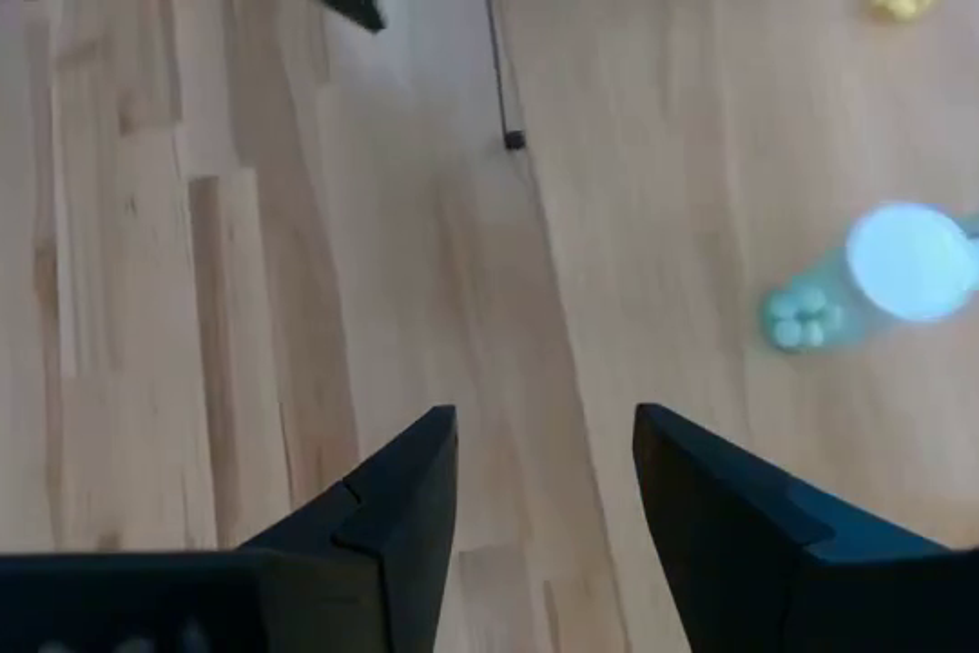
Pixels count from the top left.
From the fingertips, the distance to the white cap at [912, 256] comes to 91 mm.
